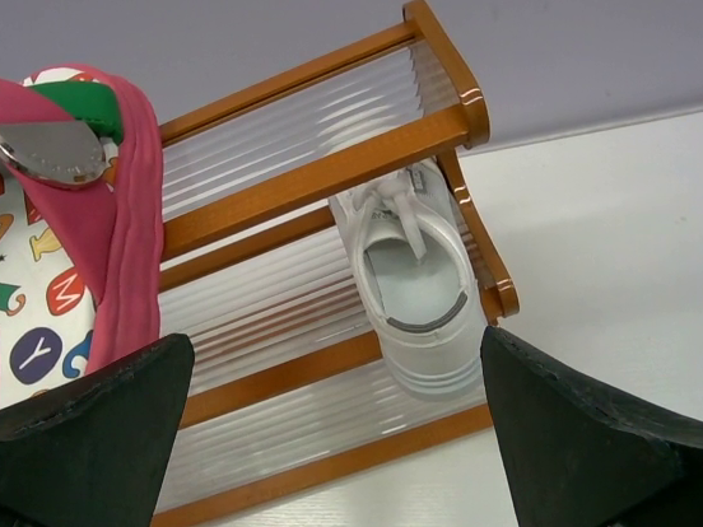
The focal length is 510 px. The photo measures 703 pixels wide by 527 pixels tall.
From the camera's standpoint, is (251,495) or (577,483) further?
(251,495)

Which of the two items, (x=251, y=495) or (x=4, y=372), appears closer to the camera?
(x=4, y=372)

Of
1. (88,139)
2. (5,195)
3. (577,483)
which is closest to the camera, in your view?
(577,483)

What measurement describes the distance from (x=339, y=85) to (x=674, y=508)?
0.931 feet

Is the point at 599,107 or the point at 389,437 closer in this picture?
the point at 389,437

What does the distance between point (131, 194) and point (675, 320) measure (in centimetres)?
46.3

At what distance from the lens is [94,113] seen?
25.9 cm

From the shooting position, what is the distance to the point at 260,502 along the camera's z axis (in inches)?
17.99

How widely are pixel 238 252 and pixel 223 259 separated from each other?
0.014 meters

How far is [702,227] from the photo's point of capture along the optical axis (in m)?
0.492

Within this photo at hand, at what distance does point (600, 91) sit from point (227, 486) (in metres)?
0.572

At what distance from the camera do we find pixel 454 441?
0.454 m

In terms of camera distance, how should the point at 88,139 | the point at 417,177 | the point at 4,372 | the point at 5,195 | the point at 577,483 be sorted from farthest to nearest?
1. the point at 417,177
2. the point at 5,195
3. the point at 88,139
4. the point at 4,372
5. the point at 577,483

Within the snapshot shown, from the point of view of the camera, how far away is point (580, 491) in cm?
8.4

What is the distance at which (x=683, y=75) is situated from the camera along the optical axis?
1.752 ft

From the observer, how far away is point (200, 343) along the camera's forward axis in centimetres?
57.5

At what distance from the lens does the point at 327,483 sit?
466mm

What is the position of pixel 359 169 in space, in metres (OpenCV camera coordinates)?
(0.004, -0.048, 0.259)

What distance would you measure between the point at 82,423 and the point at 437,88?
0.238m

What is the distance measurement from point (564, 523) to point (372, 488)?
1.296 feet

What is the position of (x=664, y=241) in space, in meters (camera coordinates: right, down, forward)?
(0.310, -0.022, 0.495)

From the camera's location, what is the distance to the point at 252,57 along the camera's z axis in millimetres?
507

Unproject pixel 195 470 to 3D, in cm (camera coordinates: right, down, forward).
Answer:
(-15.9, 21.1, 50.4)
